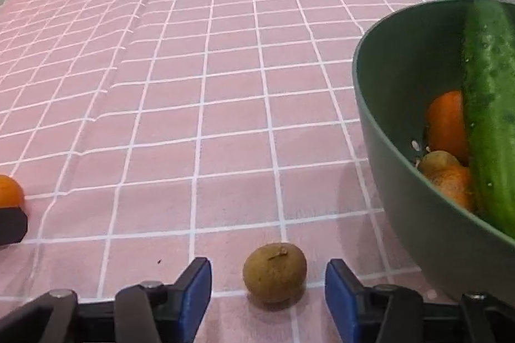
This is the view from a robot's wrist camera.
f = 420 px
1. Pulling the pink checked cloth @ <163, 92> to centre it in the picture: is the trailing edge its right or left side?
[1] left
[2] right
[1] left
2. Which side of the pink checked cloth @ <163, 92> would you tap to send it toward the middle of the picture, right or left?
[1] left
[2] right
[1] left
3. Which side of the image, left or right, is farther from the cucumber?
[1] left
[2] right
[1] left
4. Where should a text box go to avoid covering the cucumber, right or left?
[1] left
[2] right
[1] left
